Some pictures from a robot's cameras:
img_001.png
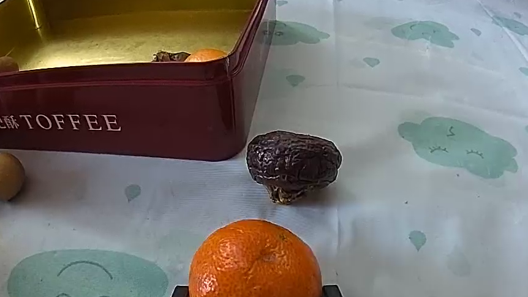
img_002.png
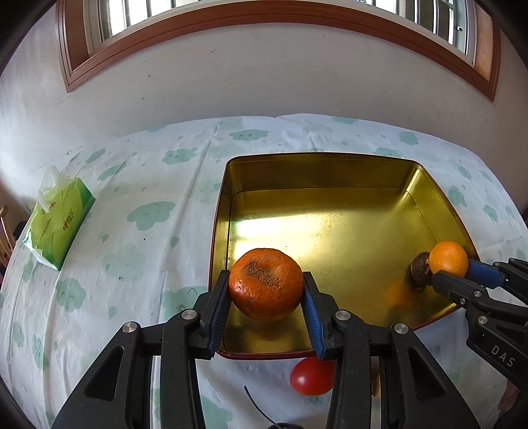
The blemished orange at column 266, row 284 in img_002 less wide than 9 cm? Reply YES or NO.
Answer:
YES
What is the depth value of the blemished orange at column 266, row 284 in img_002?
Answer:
That's 9.6 cm.
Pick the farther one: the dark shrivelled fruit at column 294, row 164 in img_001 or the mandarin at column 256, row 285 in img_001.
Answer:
Looks like the dark shrivelled fruit.
